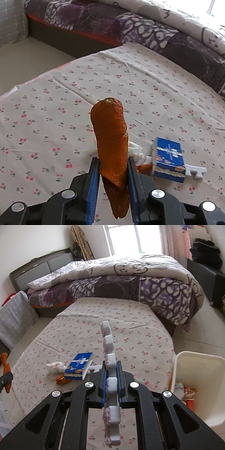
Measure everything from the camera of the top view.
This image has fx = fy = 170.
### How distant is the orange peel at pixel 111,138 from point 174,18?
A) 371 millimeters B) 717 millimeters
B) 717 millimeters

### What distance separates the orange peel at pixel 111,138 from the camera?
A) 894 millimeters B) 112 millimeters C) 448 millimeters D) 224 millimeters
B) 112 millimeters

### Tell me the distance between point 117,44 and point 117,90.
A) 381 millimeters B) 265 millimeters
A) 381 millimeters

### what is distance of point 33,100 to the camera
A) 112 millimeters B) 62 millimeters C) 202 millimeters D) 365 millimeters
D) 365 millimeters

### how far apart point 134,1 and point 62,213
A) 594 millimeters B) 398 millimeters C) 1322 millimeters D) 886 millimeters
D) 886 millimeters

